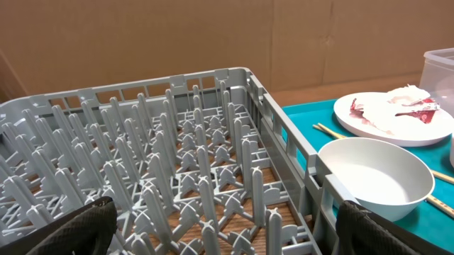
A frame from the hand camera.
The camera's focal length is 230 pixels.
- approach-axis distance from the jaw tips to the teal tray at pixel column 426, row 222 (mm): 111
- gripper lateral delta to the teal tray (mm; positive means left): -222
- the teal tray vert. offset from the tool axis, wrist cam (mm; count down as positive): 133
